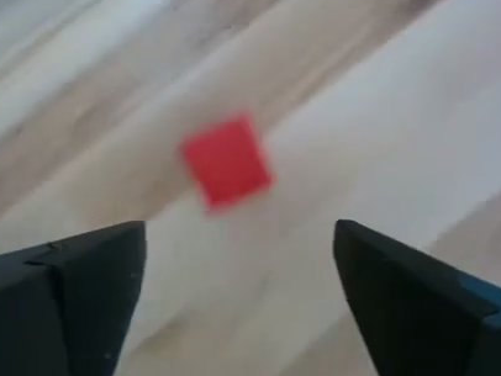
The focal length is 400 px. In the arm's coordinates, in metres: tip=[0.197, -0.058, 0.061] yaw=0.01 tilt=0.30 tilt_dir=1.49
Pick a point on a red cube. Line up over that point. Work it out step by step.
Red cube: pixel (226, 160)
Where the gripper would land: (227, 213)
Gap right in the picture ~ 0.000 m
Gap up in the picture ~ 0.021 m
Picture right, in the arm's axes = (cos(yaw), sin(yaw)) = (cos(0.01), sin(0.01)) = (1.000, 0.010)
Picture up, in the arm's axes = (-sin(yaw), cos(yaw)) = (-0.010, 1.000)
Move = gap right * picture right + gap up * picture up = 0.000 * (1.000, 0.010) + 0.021 * (-0.010, 1.000) = (0.000, 0.021) m
Target = tip + move = (0.197, -0.058) + (0.000, 0.021) = (0.197, -0.037) m
Length of the move = sqrt(0.000**2 + 0.021**2) = 0.021 m
Lined up before the move (within 0.02 m)? 0.021 >= 0.02, so no
